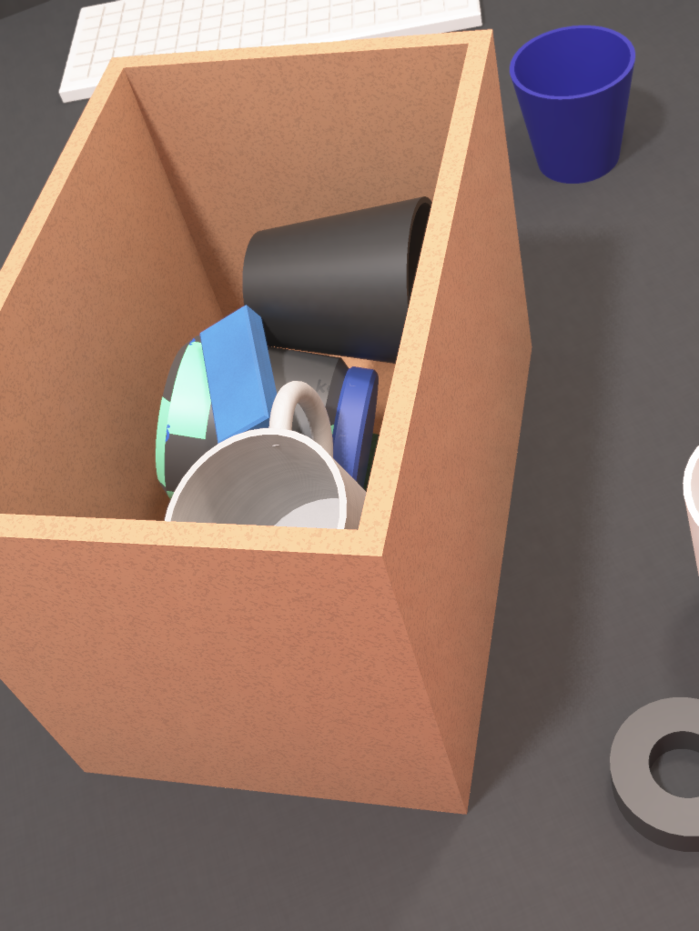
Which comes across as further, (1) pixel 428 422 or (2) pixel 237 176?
(2) pixel 237 176

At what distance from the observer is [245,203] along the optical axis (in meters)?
0.670

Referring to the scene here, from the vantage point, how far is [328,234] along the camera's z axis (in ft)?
1.876

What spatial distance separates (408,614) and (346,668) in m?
0.046

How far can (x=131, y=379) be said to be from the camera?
63.1cm

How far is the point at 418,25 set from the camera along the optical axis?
0.957 m

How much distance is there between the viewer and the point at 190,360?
0.585 metres

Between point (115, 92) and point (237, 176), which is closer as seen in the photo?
point (115, 92)

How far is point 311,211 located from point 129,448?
0.550ft

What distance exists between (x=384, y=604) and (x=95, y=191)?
28.7 centimetres

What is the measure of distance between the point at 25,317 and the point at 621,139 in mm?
458

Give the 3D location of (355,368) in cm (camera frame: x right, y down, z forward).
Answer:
(0.3, -4.9, 60.0)

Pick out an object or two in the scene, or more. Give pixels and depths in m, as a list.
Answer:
- cup [580, 121]: 0.768 m

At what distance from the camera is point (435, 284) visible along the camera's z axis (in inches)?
18.31

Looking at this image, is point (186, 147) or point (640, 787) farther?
point (186, 147)

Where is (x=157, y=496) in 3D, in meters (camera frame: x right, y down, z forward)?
(-0.107, 0.018, 0.666)

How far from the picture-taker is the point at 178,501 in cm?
51.2

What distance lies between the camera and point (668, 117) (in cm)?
84.2
